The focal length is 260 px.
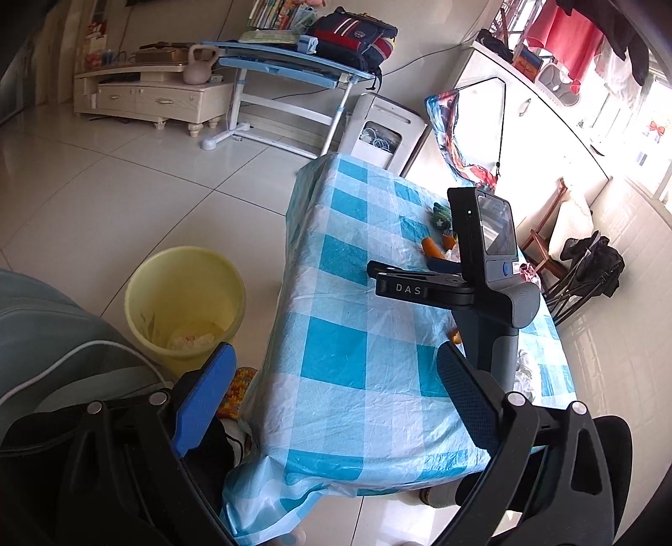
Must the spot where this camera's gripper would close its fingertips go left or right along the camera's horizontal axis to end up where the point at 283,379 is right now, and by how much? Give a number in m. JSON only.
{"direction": "left", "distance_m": 0.037}

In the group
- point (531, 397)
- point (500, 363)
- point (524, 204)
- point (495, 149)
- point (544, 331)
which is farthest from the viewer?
point (524, 204)

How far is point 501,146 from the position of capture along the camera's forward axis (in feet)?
3.277

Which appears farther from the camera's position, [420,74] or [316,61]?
[420,74]

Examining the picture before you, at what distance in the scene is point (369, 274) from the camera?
0.277 m

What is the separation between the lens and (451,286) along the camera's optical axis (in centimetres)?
18.4

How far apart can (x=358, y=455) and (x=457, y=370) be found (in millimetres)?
116

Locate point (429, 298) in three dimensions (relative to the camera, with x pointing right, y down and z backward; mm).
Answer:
(77, 21, -199)

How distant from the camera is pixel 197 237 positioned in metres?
0.754

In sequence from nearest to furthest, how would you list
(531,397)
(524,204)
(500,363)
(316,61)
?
1. (500,363)
2. (531,397)
3. (316,61)
4. (524,204)

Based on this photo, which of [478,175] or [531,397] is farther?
[478,175]

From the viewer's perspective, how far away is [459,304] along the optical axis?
18.1 centimetres

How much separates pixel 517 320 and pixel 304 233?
233 mm

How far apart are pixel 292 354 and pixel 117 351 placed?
355 millimetres

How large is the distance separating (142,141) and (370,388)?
158.8 cm

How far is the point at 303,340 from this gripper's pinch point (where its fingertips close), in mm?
78

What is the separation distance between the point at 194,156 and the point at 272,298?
0.885m

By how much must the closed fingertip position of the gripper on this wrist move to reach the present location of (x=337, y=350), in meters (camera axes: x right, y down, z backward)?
(0.003, 0.029, -0.077)

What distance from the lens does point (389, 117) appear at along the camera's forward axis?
107.2 centimetres

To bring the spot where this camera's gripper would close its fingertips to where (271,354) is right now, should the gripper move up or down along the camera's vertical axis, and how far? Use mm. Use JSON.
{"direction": "down", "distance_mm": 31}

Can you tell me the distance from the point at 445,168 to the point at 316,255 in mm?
1216

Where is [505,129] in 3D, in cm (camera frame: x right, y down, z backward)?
(85.5, -71.2, -93.5)

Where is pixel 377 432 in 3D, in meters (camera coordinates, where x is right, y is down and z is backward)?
(0.033, 0.122, -0.169)

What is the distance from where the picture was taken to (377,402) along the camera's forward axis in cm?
18.7

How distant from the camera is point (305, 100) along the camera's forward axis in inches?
49.27

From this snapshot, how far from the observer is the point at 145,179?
83.4cm

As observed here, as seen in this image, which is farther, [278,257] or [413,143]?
[413,143]
